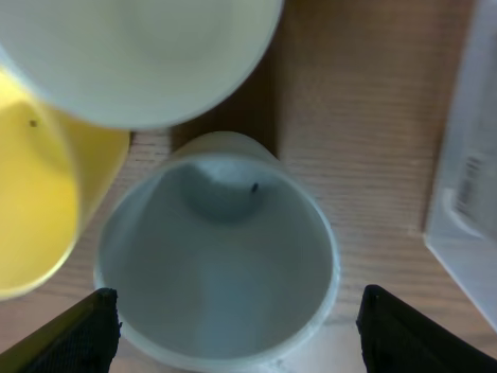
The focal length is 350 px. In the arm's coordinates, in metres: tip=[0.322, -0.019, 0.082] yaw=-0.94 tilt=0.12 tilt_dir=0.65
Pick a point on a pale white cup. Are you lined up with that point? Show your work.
Pale white cup: pixel (147, 32)
Spot straight below the gripper: (230, 187)
Offset right in the picture ≈ -0.040 m
Offset up in the picture ≈ 0.077 m
Picture right, in the arm's axes = (cos(yaw), sin(yaw)) = (cos(-0.94), sin(-0.94)) = (0.590, -0.808)
Picture up, in the arm's axes = (-sin(yaw), cos(yaw)) = (0.808, 0.590)
Move = offset right * picture right + offset up * picture up = -0.040 * (0.590, -0.808) + 0.077 * (0.808, 0.590) = (0.039, 0.078) m
Goal = tip + move = (0.322, -0.019) + (0.039, 0.078) = (0.361, 0.059) m
Distance to move = sqrt(0.039^2 + 0.078^2) = 0.087 m
Lined up (within 0.02 m)? 0.087 >= 0.02, so no
